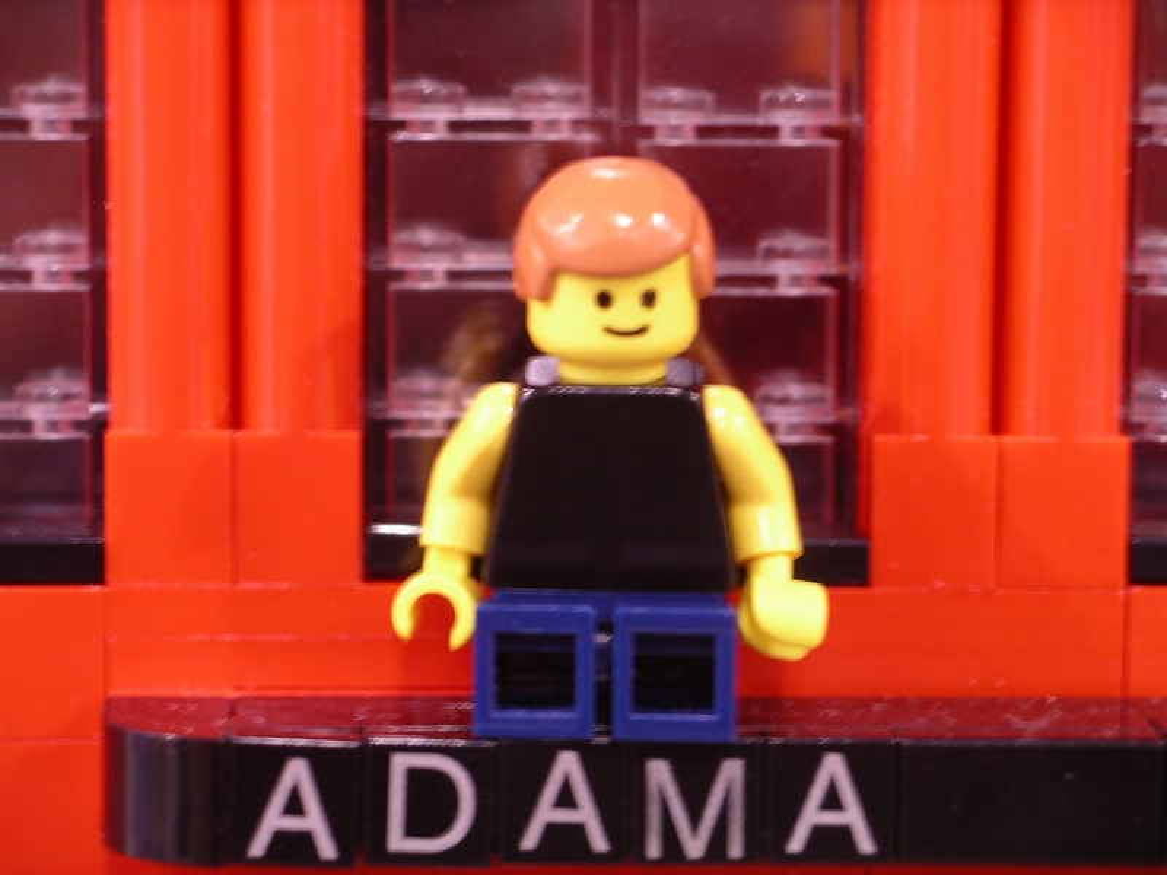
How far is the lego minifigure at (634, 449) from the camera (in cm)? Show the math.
Edges: (616, 155), (616, 740)
Real size ≈ 3.6 cm
Apparent size = 740 − 155 = 585 px
Focal length ≈ 4510 px
Depth = focal length × real size ÷ apparent size = 4510 × 3.6 ÷ 585 = 27.8 cm
